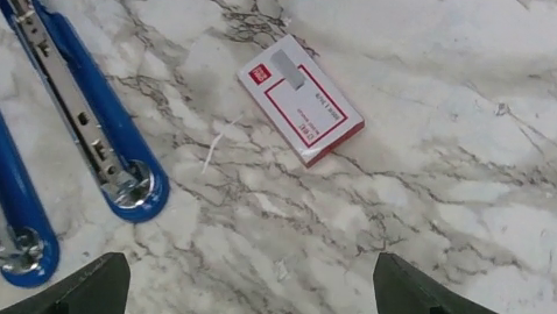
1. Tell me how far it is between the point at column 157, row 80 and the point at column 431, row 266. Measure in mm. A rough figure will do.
192 millimetres.
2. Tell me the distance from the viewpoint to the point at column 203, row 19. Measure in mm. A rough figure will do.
319 millimetres.
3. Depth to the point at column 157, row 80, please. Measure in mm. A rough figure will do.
312 millimetres.
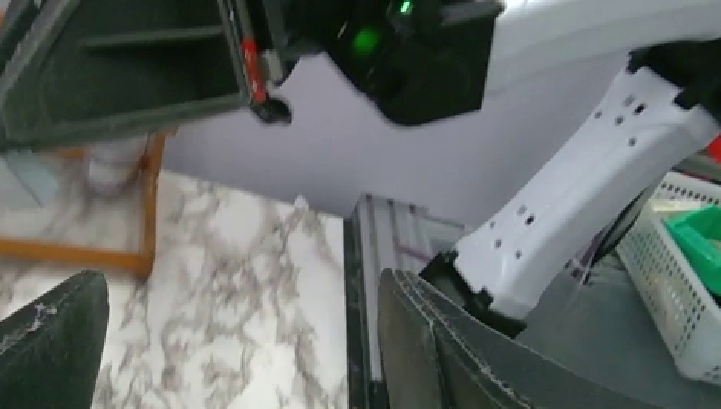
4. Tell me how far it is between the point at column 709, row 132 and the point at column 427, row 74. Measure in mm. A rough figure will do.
253 millimetres.
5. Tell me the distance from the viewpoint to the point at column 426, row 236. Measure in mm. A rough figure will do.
837 millimetres.
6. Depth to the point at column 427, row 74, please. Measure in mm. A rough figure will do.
314 millimetres.
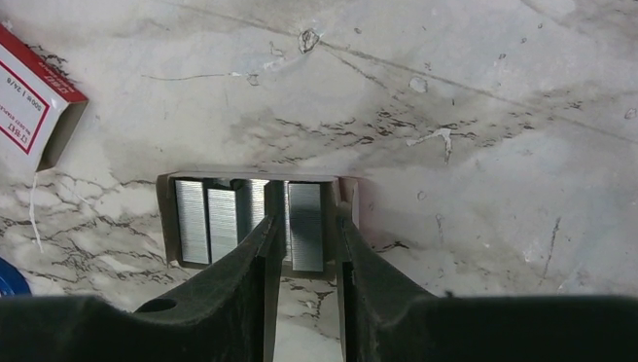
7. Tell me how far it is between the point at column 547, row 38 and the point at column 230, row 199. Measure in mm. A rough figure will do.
120 millimetres.
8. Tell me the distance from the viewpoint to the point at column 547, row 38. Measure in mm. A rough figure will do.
129 millimetres.
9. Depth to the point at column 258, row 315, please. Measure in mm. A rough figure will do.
94 millimetres.
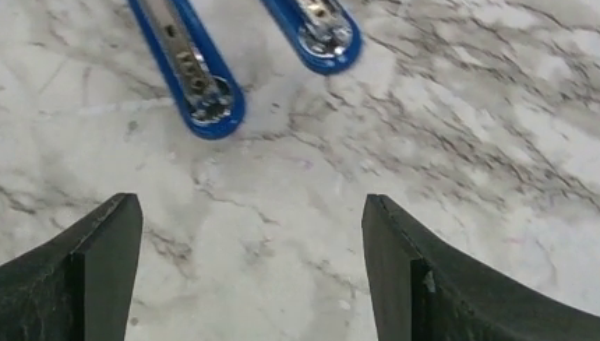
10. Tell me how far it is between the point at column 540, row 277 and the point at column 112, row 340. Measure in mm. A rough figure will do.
243 millimetres.
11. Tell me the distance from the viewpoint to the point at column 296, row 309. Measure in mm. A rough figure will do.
317 millimetres.
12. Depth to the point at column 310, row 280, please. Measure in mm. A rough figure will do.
319 millimetres.
